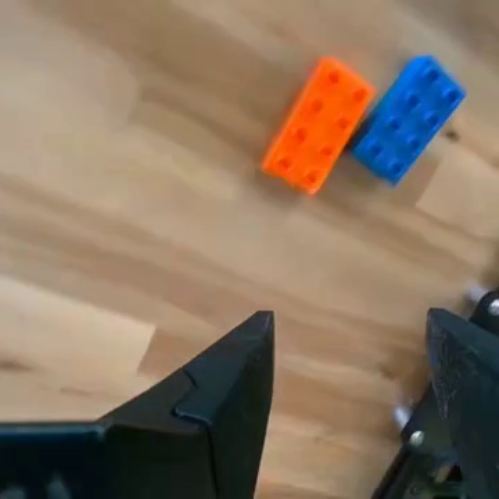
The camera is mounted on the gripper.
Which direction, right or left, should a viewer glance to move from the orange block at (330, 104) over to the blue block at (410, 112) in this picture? Right.
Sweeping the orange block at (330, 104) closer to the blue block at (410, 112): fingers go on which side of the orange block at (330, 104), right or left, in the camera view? Left.
